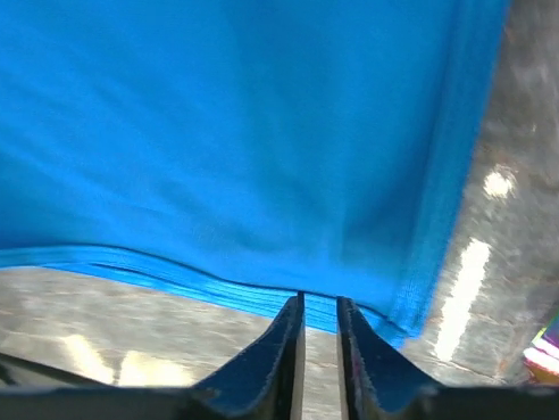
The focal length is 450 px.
how much to nudge the hand left or right for the blue fabric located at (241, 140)
=> Left 1 inch
